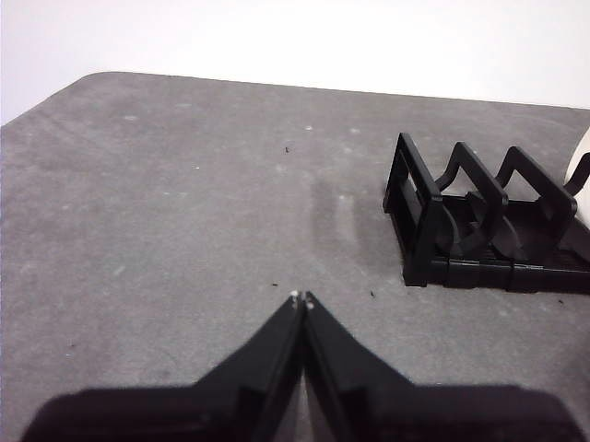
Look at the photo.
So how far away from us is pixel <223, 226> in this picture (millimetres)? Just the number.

370

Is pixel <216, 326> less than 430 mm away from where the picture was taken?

yes

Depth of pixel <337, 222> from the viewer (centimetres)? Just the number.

39.2

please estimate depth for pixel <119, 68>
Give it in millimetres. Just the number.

732

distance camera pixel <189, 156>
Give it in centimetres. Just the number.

48.5

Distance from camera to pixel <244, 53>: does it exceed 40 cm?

yes

